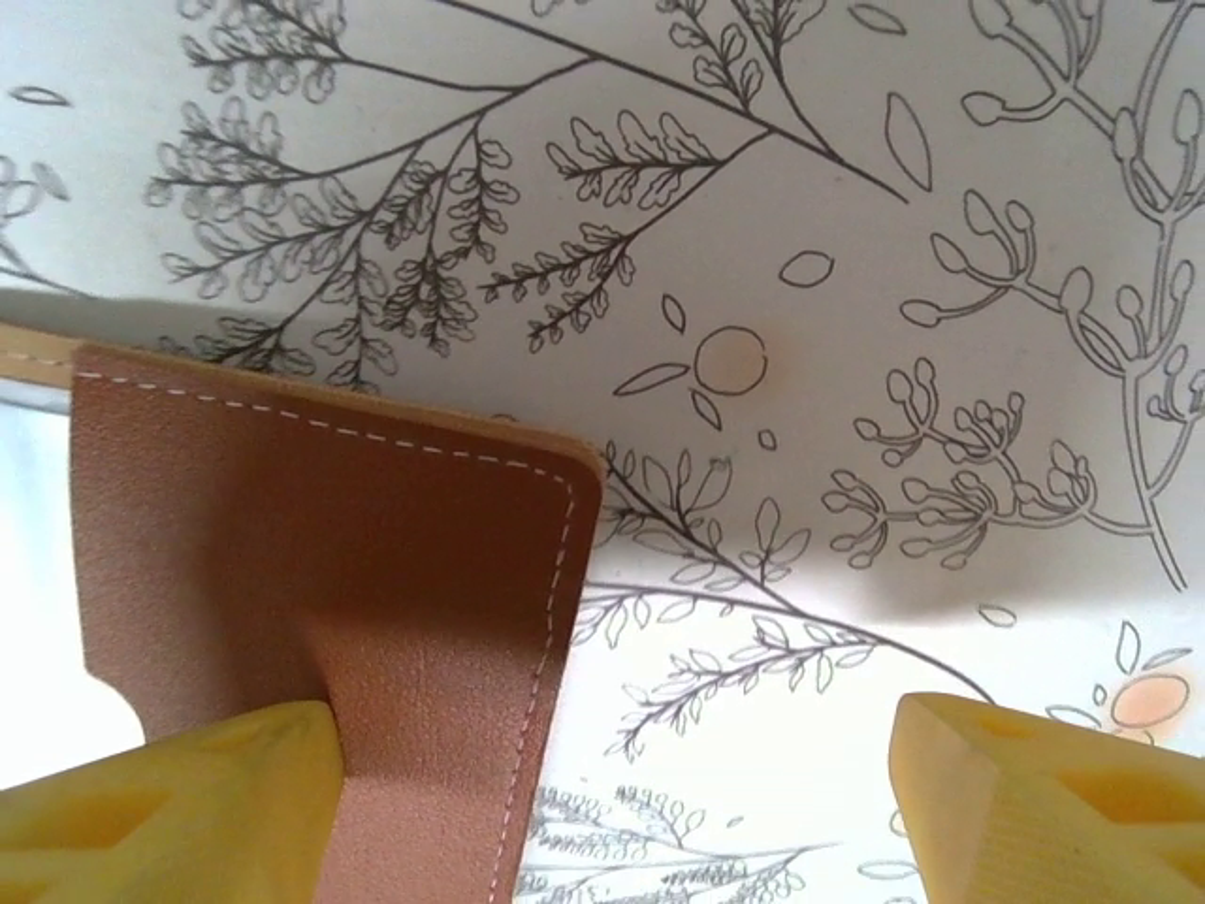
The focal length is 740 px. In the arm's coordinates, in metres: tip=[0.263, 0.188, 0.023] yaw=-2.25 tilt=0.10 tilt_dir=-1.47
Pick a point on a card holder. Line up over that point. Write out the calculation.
Card holder: at (290, 541)
Going straight down, the gripper lands at: (608, 663)
Offset right in the picture ≈ -0.038 m
Offset up in the picture ≈ 0.026 m
Picture right, in the arm's axes = (cos(yaw), sin(yaw)) = (cos(-2.25), sin(-2.25)) = (-0.628, -0.778)
Picture up, in the arm's axes = (-sin(yaw), cos(yaw)) = (0.778, -0.628)
Move = offset right × picture right + offset up × picture up = -0.038 × (-0.628, -0.778) + 0.026 × (0.778, -0.628) = (0.044, 0.013) m
New position = tip + move = (0.263, 0.188) + (0.044, 0.013) = (0.307, 0.201) m
Distance to move = √(0.044² + 0.013²) = 0.046 m
Already lined up (within 0.02 m)? 0.046 ≥ 0.02, so no
